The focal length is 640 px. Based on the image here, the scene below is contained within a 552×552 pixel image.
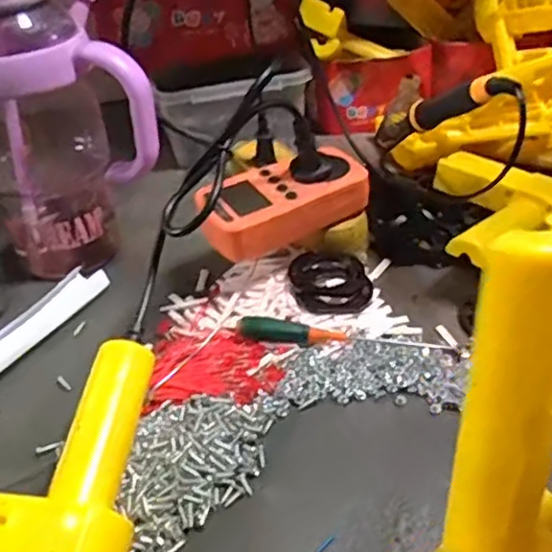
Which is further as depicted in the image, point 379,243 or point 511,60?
point 511,60

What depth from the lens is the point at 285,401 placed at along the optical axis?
1.351 feet

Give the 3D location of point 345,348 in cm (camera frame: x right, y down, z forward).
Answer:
(4.8, 5.0, 44.2)

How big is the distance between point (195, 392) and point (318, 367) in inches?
3.31

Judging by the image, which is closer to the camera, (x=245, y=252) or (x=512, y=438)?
(x=512, y=438)

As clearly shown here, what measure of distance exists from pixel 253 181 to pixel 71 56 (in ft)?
0.512

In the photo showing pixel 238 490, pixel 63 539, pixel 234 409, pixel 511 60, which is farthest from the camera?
pixel 511 60

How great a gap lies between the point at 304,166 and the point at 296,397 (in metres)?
0.178

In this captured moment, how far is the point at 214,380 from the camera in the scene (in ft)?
1.380

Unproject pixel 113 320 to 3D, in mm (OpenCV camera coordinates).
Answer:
(-125, 34, 495)

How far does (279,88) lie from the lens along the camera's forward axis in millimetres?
652

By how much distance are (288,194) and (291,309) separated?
0.085 metres

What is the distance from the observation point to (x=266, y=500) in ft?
1.187

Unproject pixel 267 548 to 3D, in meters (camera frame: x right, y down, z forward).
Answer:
(-0.004, 0.145, 0.341)

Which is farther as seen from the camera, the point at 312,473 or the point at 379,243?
the point at 379,243

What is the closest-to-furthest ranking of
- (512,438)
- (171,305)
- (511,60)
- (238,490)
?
(512,438), (238,490), (171,305), (511,60)

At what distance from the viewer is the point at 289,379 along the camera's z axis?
425 mm

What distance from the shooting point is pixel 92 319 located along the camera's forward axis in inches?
19.50

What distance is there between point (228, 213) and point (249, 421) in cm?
15.2

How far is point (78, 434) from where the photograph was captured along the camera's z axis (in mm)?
335

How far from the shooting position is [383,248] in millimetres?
539

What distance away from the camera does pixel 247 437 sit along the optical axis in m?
0.388

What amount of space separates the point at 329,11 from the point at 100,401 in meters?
0.452
